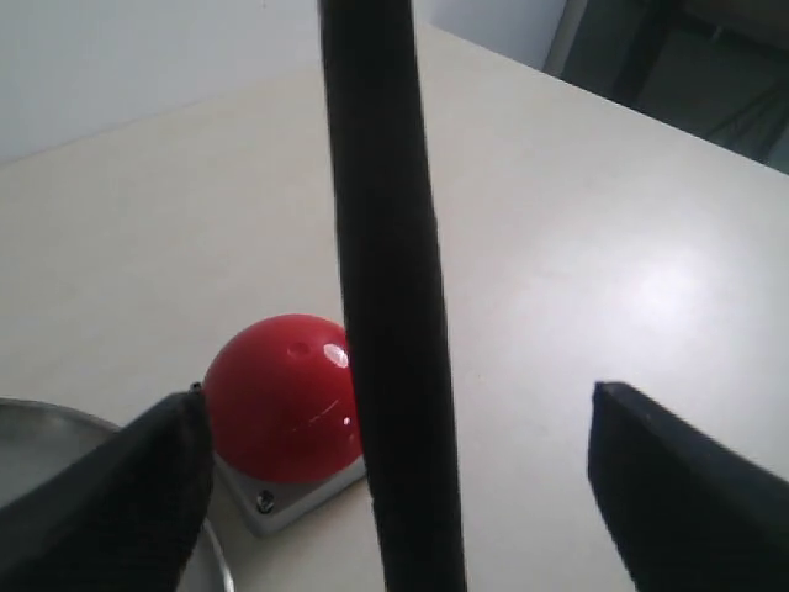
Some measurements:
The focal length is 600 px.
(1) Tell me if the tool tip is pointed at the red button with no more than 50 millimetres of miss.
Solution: No.
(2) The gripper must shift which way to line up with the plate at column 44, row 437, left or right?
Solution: Left.
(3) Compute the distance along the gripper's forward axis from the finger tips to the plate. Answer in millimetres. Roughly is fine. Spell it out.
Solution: One hundred fifty-four millimetres.
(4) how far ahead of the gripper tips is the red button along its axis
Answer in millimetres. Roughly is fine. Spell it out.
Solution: One hundred thirty-eight millimetres.
